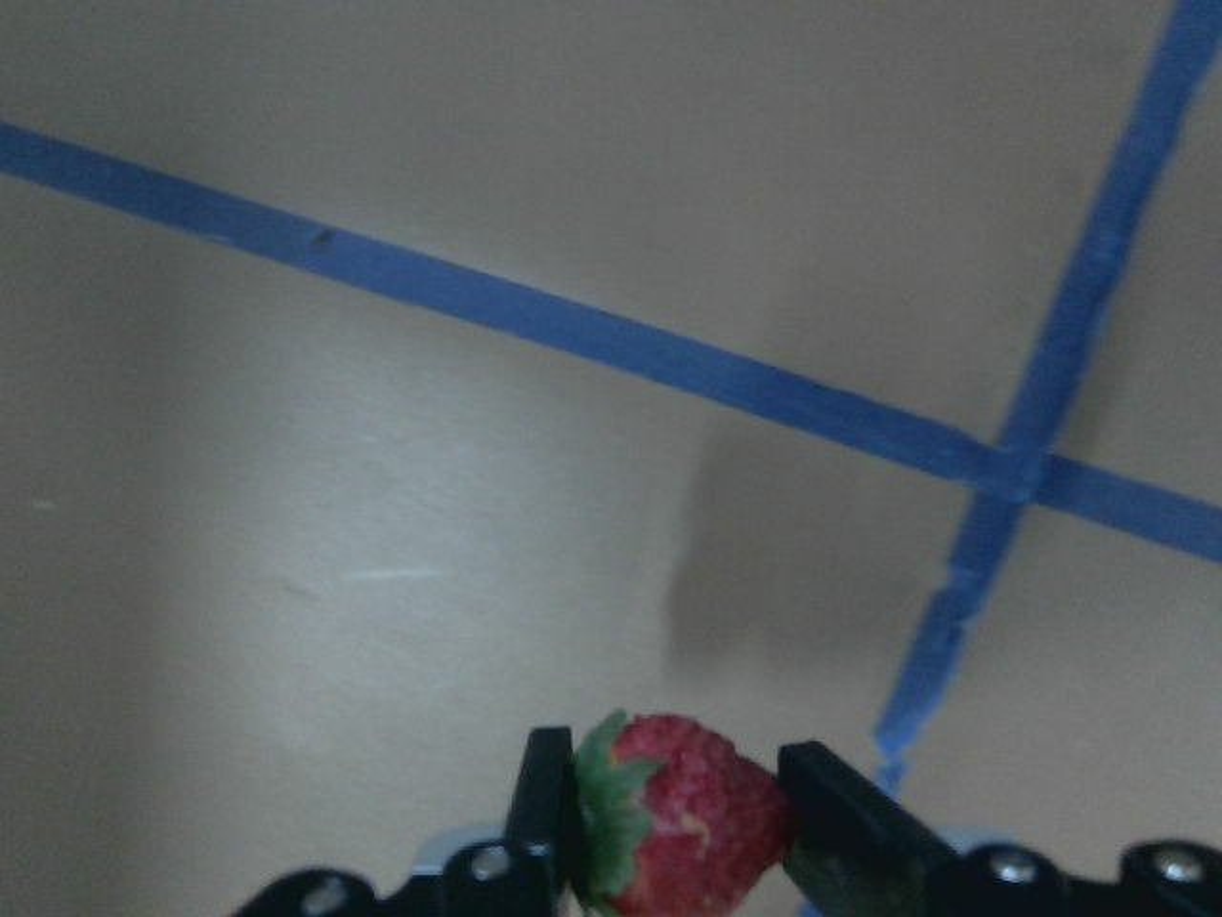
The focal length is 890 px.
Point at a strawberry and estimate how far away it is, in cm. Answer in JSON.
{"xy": [684, 820], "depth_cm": 12.7}
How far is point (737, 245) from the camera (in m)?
0.164
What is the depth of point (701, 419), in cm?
17.1
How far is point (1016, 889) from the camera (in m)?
0.104
